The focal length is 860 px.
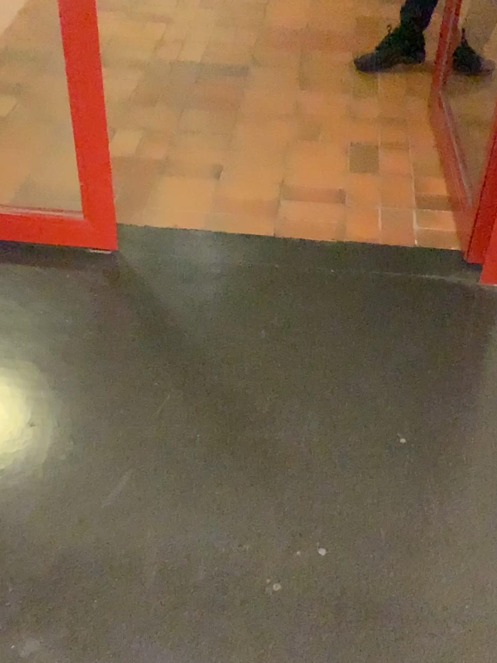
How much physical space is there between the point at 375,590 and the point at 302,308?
86 centimetres

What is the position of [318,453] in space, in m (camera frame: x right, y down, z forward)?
(0.15, 0.26, 1.86)

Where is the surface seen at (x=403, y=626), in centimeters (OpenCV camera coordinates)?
(28, 53, 154)

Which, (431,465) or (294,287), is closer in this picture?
(431,465)

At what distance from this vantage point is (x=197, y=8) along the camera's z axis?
405 cm

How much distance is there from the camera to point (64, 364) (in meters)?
2.07

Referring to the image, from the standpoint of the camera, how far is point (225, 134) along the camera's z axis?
301 cm

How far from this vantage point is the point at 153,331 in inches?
85.3

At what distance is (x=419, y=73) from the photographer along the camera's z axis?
3468mm

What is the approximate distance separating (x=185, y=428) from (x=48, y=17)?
2.76 meters

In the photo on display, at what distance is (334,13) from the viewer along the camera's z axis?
4014 mm

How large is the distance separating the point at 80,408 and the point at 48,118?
1.51m

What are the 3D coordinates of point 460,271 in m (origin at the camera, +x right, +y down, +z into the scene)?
(0.59, -0.17, 2.40)

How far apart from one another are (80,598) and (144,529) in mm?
194

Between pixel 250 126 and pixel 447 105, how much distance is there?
30.1 inches

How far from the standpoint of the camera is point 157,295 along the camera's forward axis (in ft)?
7.49

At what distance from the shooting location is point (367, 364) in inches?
82.4

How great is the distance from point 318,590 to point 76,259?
4.05 ft

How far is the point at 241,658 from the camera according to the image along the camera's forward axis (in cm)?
148
